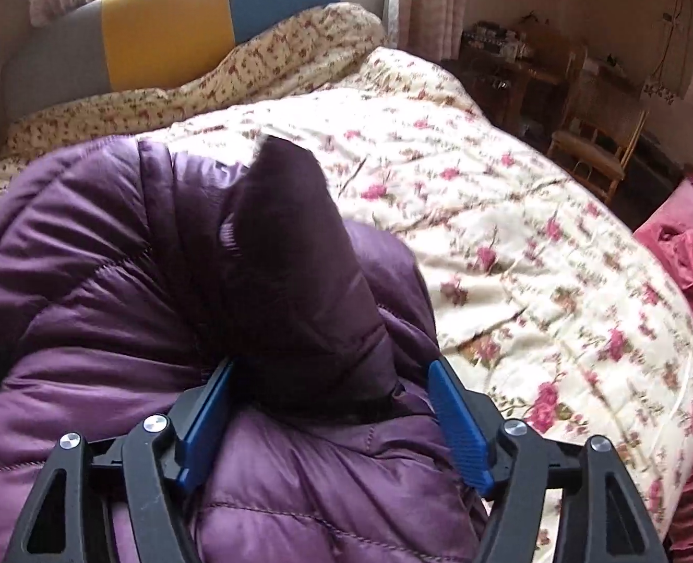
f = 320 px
**Question:** So how far away from us is the point at (x=416, y=43) in this picture? Use a full sentence.
**Answer:** Measured from the camera, the point at (x=416, y=43) is 1.024 m away.

**Question:** From this vantage point, how far off is the point at (x=466, y=403)? Use a full sentence.
**Answer:** The photo places the point at (x=466, y=403) at a depth of 0.085 m.

**Question:** The point at (x=395, y=433) and the point at (x=301, y=24): which one is nearer to the camera? Use a full sentence.
**Answer:** Looking at the point at (x=395, y=433) and the point at (x=301, y=24), the camera sits closer to the point at (x=395, y=433).

**Question:** the point at (x=595, y=244) or the point at (x=212, y=185) nearer to camera
Use a full sentence.
**Answer:** Between the point at (x=595, y=244) and the point at (x=212, y=185), the lens is nearest to the point at (x=212, y=185).

**Question:** Depth to the point at (x=479, y=195), please. Use a full sentence.
**Answer:** From where the picture was taken, the point at (x=479, y=195) is about 0.270 m away.

